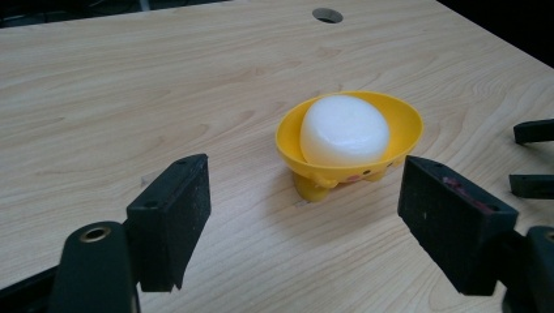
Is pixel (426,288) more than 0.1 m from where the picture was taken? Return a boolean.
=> True
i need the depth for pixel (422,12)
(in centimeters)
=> That's 49.5 cm.
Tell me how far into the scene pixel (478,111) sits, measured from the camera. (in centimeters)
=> Roughly 33.9 cm from the viewpoint.
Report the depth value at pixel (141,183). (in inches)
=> The camera is 9.0 in from pixel (141,183).
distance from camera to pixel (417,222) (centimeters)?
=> It's about 9.0 cm away.
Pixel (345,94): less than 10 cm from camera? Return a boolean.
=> False
